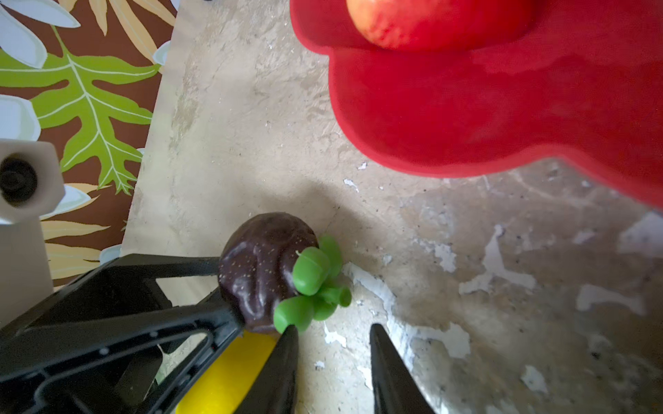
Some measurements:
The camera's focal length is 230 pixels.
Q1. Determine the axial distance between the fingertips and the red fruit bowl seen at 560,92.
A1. Approximately 34 mm.

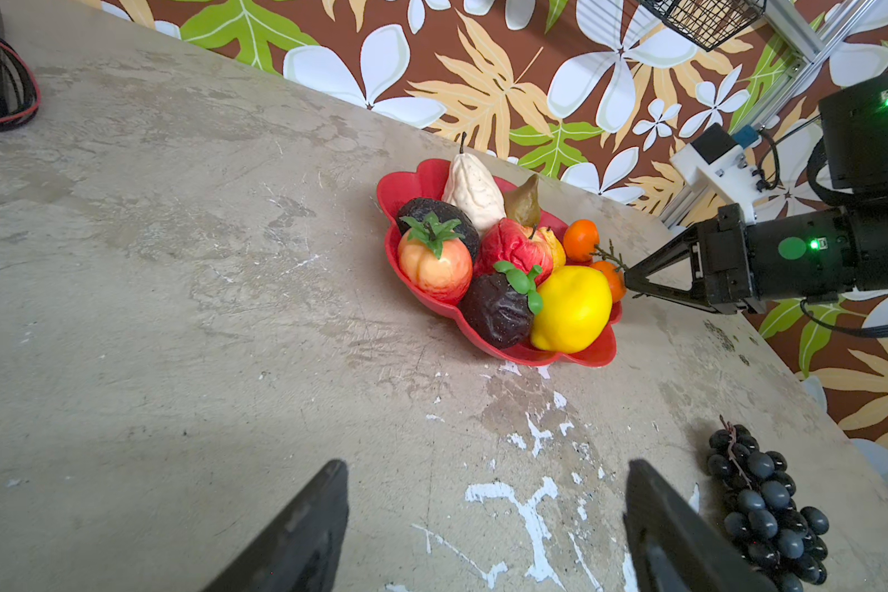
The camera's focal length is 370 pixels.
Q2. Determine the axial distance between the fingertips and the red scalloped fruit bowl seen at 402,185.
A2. Approximately 280 mm.

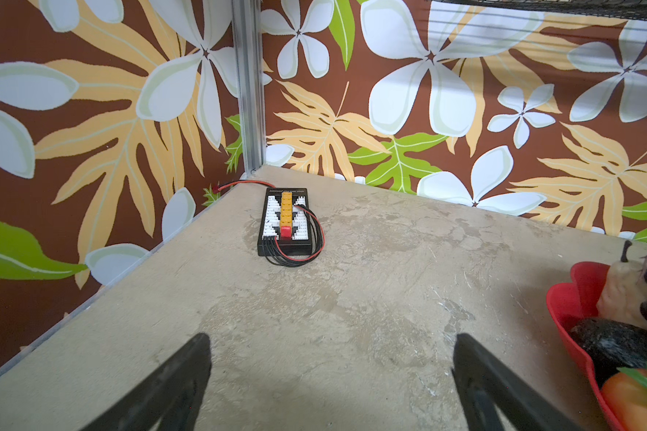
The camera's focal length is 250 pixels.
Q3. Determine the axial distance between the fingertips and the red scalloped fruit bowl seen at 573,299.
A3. Approximately 109 mm.

